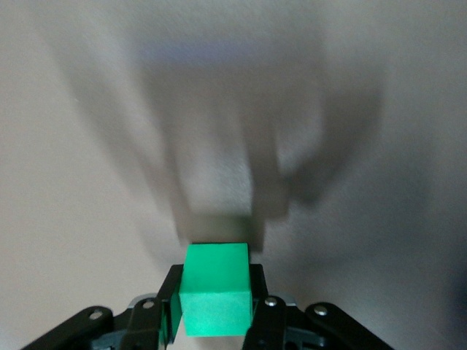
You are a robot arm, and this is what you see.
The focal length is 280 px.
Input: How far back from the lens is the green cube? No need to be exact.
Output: 14 cm
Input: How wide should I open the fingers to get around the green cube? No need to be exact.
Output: 3 cm
